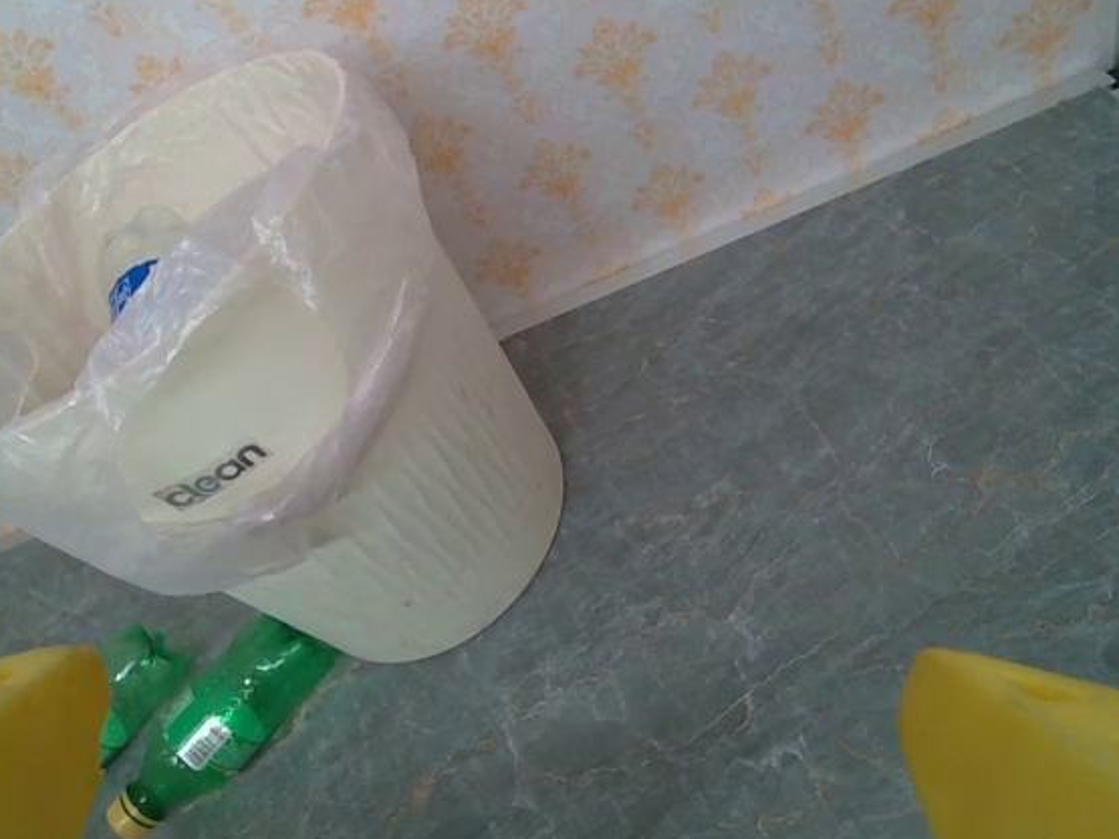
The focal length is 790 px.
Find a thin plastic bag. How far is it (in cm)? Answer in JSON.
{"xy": [291, 245], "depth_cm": 28.2}
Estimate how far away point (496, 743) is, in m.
0.456
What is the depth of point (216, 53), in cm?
52.6
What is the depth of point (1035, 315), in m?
0.468
